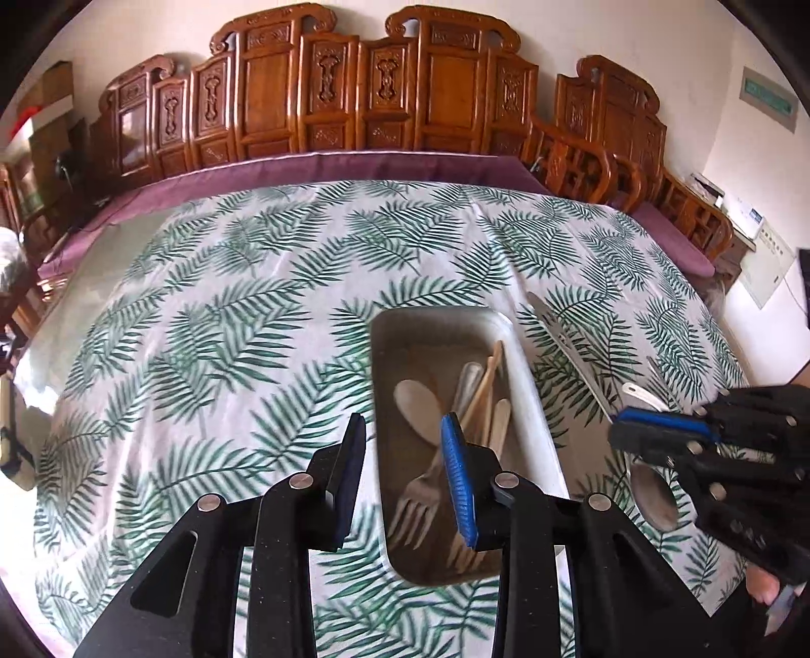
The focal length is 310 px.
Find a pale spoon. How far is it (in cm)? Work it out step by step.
Position in the image: (417, 405)
Edge pixels: (407, 423), (436, 399)
Size in the image = √((436 - 407)² + (423 - 399)²) = 38 px
Actual size ≈ 3.1 cm
Distance from the camera = focal length × actual size / size in the image = 310 × 3.1 / 38 = 25.3 cm
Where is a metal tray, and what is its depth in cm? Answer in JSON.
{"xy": [532, 405], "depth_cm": 21.7}
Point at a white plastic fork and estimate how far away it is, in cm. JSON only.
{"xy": [413, 500], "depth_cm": 20.3}
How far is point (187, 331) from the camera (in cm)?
28.9
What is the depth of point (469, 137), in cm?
99.3
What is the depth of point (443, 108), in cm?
91.5
